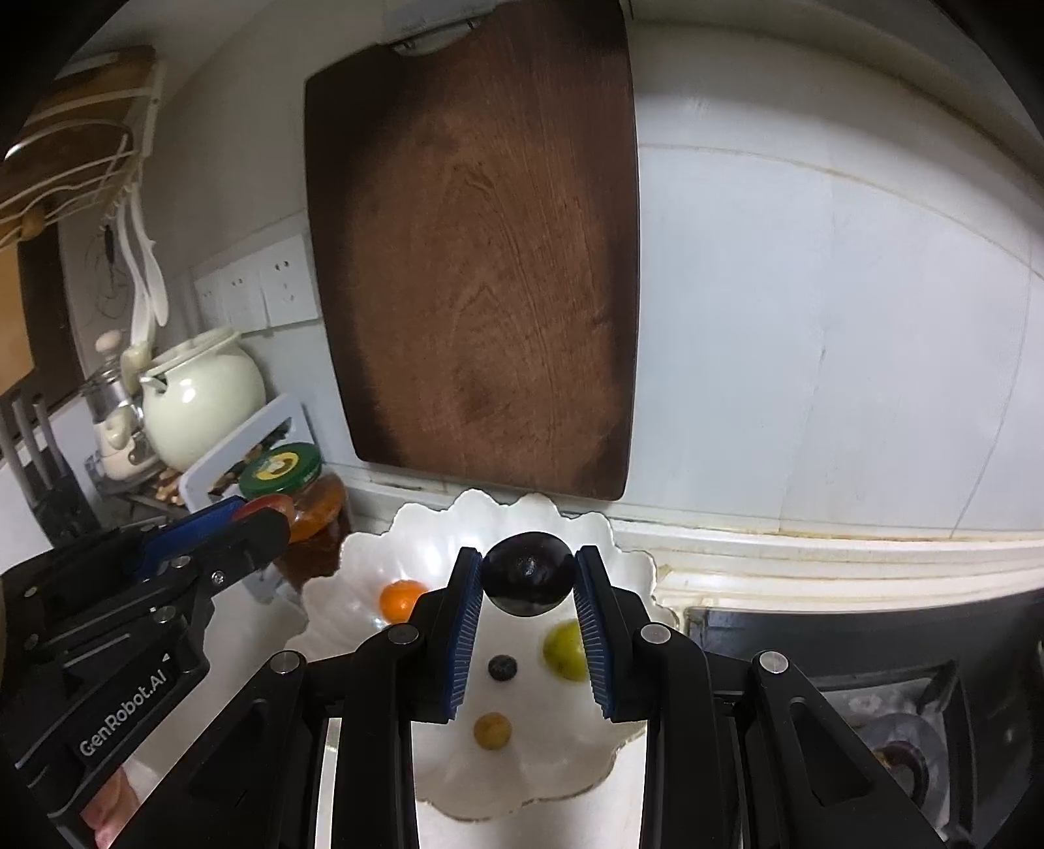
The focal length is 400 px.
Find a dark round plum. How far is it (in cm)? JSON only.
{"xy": [527, 582], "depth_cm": 10.8}
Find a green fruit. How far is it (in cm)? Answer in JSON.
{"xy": [563, 650], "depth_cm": 25.6}
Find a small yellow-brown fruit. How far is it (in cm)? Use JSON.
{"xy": [491, 730], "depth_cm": 22.0}
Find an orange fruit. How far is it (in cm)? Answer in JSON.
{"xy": [400, 599], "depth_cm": 30.5}
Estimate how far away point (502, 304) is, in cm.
26.5
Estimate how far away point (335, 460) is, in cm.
45.8
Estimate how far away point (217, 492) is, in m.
0.288
